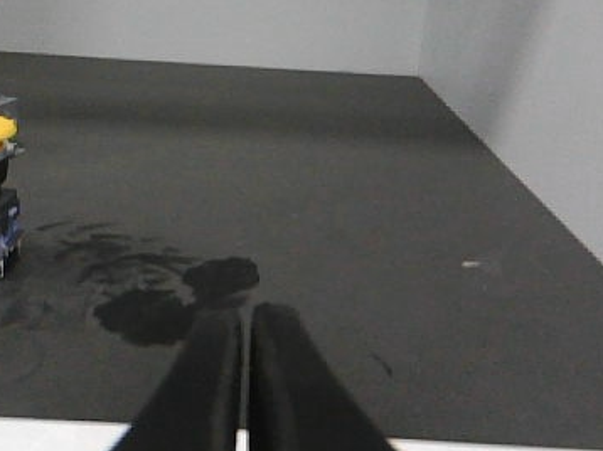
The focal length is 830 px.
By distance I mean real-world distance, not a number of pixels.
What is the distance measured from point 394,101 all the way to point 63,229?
1.519ft

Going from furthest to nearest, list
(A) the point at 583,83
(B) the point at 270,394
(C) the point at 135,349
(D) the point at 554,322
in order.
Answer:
(A) the point at 583,83
(D) the point at 554,322
(C) the point at 135,349
(B) the point at 270,394

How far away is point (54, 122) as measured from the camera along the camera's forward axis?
690 millimetres

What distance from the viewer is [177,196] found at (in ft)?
1.790

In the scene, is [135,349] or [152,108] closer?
[135,349]

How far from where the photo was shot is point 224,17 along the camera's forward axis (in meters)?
0.960

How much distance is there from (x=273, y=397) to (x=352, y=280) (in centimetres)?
35.8

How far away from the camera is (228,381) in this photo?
3.74 inches

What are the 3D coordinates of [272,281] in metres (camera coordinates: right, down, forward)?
(-0.015, 0.029, 0.438)

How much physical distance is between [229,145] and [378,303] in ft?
0.904

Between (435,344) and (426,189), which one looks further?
(426,189)

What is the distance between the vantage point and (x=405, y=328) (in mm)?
403

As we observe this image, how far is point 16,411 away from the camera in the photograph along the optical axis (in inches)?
12.44

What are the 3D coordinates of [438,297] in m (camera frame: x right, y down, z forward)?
(0.070, 0.036, 0.438)

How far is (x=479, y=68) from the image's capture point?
2.485ft

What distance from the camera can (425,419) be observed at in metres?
0.337

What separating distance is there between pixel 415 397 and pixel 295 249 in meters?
0.149

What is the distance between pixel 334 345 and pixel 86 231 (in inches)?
6.85

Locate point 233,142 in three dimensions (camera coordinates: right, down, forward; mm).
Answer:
(-55, -68, 673)

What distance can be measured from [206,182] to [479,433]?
29.7 cm

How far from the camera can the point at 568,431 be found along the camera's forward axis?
0.340m

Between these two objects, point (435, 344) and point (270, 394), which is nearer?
point (270, 394)

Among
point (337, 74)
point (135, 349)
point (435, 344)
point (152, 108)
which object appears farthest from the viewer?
point (337, 74)
